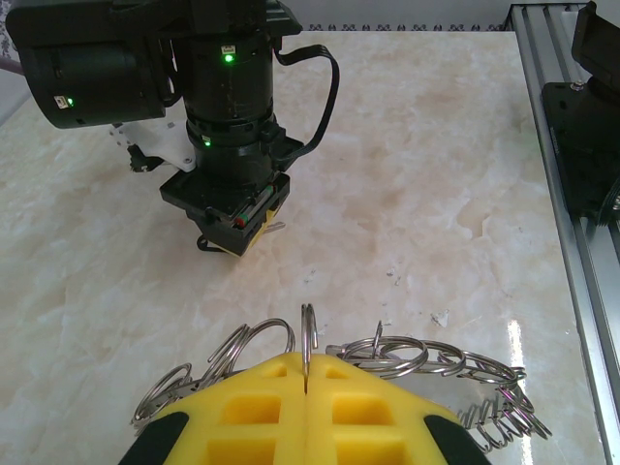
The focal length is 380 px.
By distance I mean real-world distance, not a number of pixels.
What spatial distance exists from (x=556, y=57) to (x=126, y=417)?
631 mm

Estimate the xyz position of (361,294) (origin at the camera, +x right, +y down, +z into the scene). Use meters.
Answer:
(0.050, 0.051, 0.327)

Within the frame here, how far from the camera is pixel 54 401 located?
30.1cm

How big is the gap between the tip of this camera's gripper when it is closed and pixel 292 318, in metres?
0.231

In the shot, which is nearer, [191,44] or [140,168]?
[191,44]

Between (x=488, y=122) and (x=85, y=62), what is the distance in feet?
1.339

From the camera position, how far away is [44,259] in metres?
0.388

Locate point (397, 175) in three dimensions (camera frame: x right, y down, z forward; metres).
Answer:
(0.099, -0.063, 0.402)

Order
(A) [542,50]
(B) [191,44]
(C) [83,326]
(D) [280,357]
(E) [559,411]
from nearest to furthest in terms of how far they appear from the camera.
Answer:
(D) [280,357] < (B) [191,44] < (E) [559,411] < (C) [83,326] < (A) [542,50]

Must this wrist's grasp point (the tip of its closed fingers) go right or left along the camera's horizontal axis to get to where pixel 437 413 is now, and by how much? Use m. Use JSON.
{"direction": "right", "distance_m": 0.022}

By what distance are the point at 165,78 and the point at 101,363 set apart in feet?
0.792

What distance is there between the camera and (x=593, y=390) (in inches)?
10.43

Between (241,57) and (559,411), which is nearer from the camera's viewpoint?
(241,57)

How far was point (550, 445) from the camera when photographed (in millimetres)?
249

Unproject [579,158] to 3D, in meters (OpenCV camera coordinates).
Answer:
(0.278, -0.078, 0.379)

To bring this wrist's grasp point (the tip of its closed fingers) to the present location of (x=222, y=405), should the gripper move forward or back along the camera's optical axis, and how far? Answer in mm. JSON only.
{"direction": "back", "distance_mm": 25}

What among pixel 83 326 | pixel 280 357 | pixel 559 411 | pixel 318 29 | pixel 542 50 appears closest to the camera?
pixel 280 357

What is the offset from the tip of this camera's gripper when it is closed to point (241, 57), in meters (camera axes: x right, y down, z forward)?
(-0.034, -0.129, 0.107)

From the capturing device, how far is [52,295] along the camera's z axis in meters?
0.360

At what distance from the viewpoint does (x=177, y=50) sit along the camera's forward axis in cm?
20.3

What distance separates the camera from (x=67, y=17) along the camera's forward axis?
0.173m

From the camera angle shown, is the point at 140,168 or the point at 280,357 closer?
the point at 280,357

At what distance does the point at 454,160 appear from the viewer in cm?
40.7

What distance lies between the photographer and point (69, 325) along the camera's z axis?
34.0 cm

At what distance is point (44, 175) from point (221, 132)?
35.6 centimetres

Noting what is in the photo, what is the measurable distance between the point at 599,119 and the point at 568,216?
0.318 feet

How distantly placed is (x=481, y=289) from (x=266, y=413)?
0.952ft
